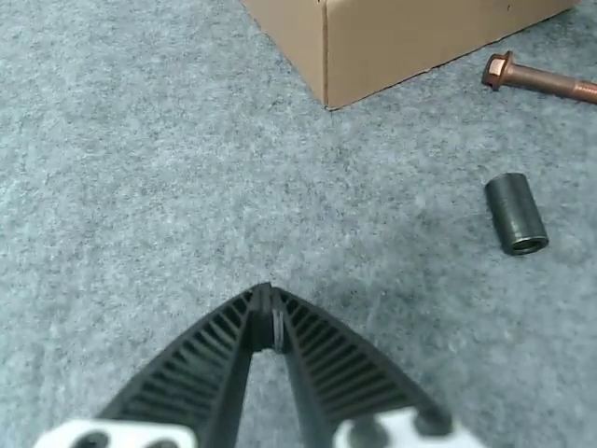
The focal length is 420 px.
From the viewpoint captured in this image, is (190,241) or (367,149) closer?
(190,241)

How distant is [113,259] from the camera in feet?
0.660

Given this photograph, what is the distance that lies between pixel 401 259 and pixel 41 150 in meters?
0.205

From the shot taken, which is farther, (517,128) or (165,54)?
(165,54)

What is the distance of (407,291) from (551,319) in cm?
5.9

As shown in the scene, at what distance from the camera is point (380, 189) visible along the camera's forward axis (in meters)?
0.212

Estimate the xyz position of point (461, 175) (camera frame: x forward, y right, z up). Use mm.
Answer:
(214, 83, 25)

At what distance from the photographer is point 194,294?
7.49 inches

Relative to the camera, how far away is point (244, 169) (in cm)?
22.3

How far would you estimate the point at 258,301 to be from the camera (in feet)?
0.402

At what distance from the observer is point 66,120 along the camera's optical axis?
24.8 centimetres

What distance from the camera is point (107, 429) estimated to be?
0.074 meters

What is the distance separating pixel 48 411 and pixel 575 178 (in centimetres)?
25.9

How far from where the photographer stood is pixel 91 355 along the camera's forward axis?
0.588 ft

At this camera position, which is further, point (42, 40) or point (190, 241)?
point (42, 40)

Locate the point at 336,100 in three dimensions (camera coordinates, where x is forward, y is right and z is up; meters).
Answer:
(0.236, 0.022, 0.070)

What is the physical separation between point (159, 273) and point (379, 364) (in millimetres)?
131
